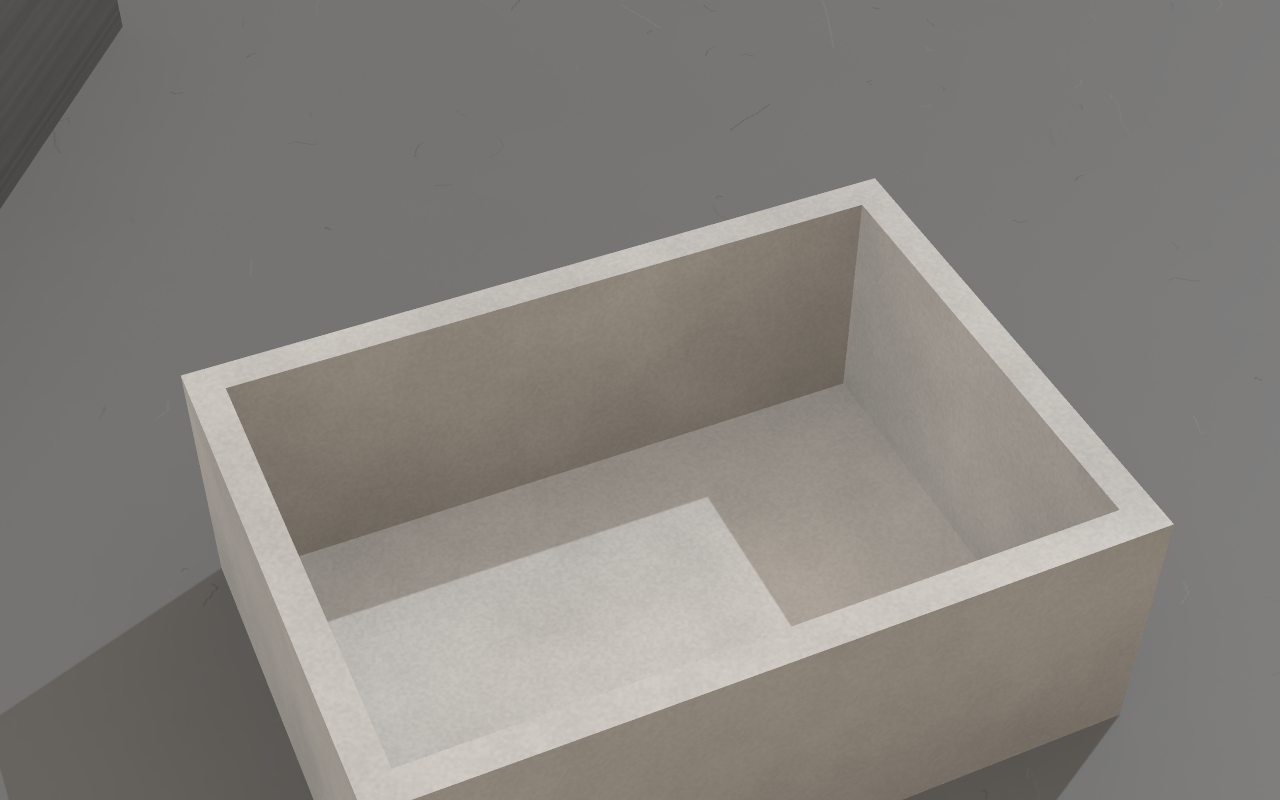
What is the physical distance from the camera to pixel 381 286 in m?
0.40

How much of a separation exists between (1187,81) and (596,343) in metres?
0.18

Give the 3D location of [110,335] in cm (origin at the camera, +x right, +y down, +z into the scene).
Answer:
(-10.1, -1.2, 38.4)

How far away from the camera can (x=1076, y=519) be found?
304 mm

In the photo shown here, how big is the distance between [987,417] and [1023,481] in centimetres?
1.2

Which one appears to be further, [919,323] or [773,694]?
[919,323]

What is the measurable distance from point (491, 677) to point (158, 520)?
70 mm

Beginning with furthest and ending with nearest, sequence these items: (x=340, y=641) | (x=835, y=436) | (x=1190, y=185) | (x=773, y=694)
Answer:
(x=1190, y=185) > (x=835, y=436) > (x=340, y=641) > (x=773, y=694)

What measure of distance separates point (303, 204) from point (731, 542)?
128 mm

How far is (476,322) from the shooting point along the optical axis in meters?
0.32

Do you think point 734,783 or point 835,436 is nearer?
point 734,783

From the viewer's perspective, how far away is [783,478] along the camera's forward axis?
35.3 cm

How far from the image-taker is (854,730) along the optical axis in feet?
0.95

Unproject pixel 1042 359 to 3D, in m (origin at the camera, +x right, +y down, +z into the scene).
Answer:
(0.076, -0.008, 0.381)

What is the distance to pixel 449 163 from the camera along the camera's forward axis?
1.388ft

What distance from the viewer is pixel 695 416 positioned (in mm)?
359

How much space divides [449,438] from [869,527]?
74mm

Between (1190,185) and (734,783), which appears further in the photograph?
(1190,185)

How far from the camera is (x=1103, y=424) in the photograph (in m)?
0.37

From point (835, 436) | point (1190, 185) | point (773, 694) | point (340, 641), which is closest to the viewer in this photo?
point (773, 694)

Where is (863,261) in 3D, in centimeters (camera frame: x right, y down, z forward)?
(3.9, -2.4, 34.8)

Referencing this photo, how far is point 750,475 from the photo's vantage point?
13.94 inches
